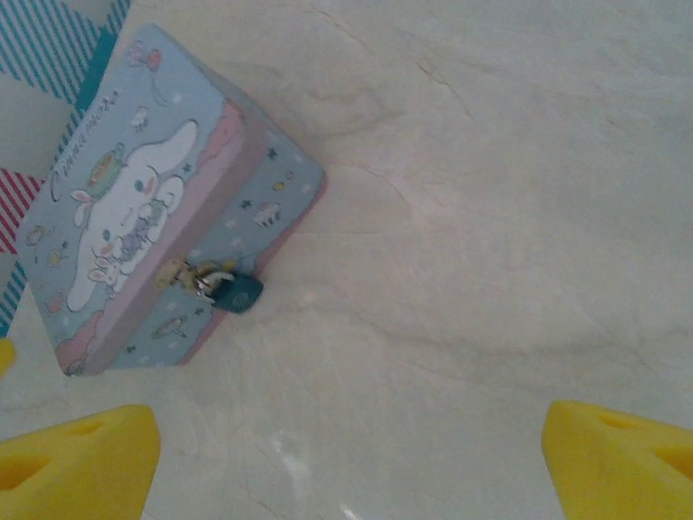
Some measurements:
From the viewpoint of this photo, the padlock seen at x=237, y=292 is 25.3 centimeters away.
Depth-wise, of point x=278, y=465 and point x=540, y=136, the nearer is point x=540, y=136.
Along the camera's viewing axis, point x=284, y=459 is 24.4 centimeters out.
